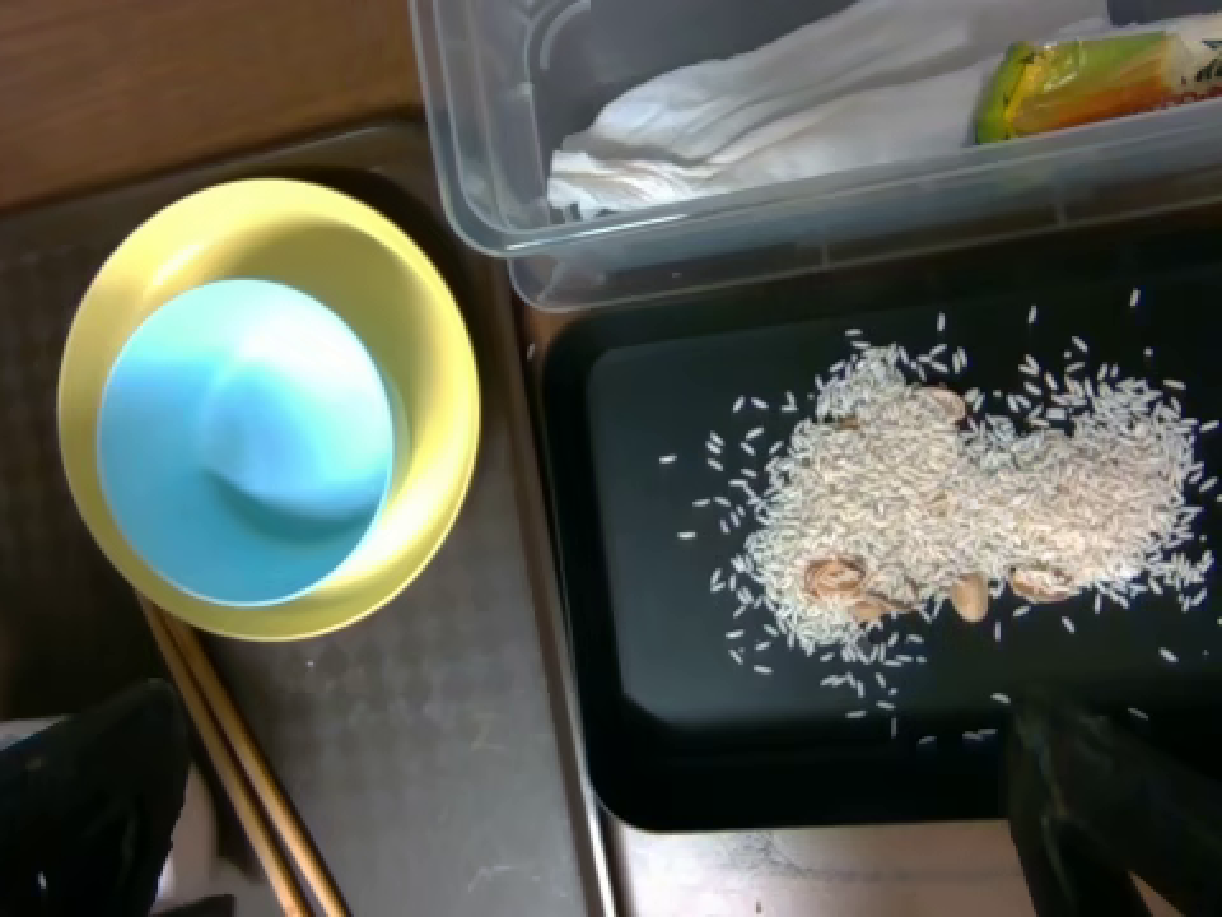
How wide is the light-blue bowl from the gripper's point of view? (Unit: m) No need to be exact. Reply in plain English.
For the light-blue bowl, the width is 0.11m.
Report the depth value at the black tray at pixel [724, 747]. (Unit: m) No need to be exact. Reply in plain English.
The depth at the black tray at pixel [724, 747] is 0.33m.
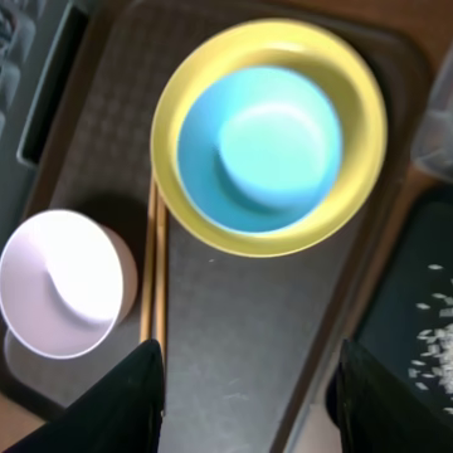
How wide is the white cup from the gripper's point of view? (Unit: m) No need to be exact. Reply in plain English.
For the white cup, the width is 0.11m.
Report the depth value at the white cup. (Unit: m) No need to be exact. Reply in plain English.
The depth at the white cup is 0.37m.
